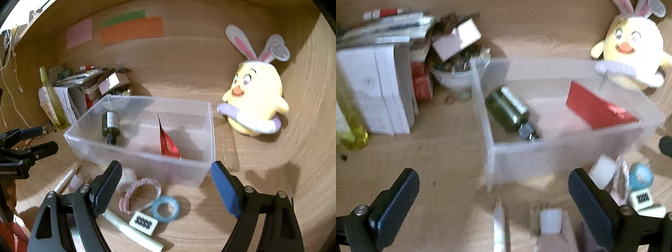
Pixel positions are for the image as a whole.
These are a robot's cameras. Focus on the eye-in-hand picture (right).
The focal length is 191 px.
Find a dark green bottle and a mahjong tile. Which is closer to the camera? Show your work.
Dark green bottle: pixel (509, 111), depth ≈ 23.5 cm
Mahjong tile: pixel (642, 199), depth ≈ 16.8 cm
Comparison: 16.8 < 23.5
Closer to the camera: mahjong tile
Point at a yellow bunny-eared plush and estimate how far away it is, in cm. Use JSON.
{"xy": [634, 53], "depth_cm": 29.9}
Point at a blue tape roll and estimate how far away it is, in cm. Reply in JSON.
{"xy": [640, 176], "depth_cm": 19.4}
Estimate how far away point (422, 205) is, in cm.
18.4
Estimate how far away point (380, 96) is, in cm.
20.8
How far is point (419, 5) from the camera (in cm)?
28.0
